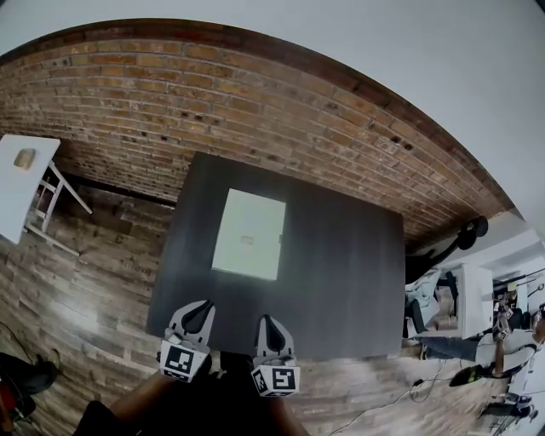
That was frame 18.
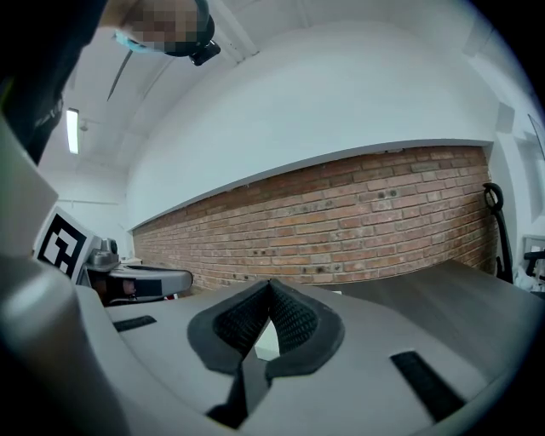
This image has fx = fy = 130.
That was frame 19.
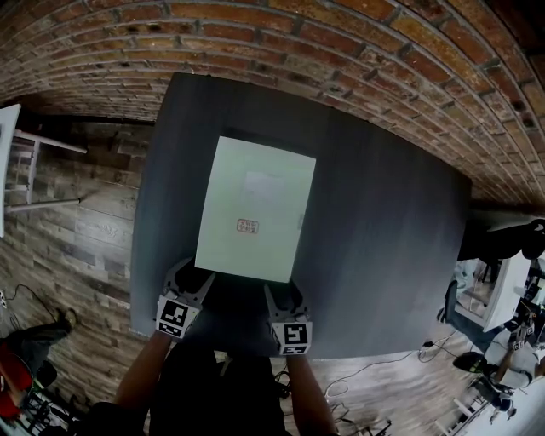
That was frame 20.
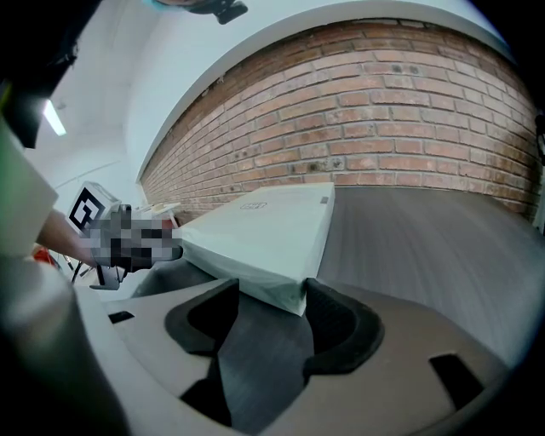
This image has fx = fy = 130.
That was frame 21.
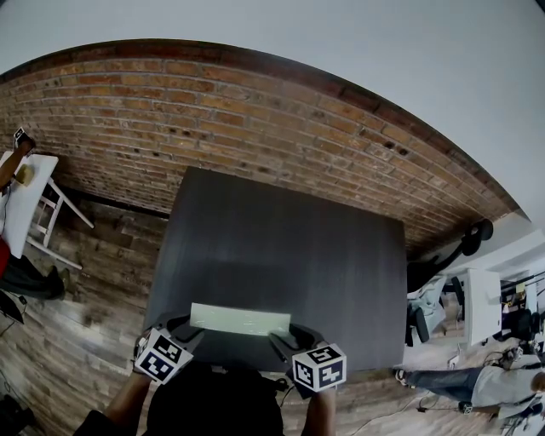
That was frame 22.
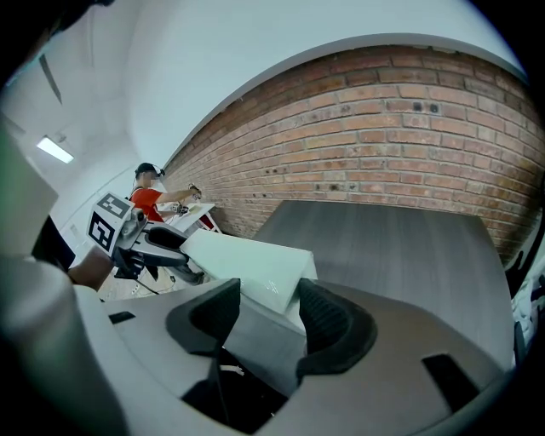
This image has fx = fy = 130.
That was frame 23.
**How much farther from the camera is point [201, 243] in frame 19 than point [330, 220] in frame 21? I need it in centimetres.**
79.4

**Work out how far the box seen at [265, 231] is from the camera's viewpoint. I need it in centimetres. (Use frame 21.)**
13.3

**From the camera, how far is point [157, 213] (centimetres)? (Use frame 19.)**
120.4

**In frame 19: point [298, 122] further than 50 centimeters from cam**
Yes

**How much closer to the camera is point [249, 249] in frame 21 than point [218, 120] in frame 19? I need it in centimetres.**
72.8

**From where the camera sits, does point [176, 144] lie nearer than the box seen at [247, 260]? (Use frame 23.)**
No

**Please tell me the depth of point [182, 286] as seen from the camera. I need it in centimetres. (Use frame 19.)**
12.1

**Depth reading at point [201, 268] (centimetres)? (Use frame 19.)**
105.4

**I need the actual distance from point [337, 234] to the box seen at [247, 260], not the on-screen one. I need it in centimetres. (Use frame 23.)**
50.0

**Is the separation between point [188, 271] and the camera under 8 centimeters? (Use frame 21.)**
No

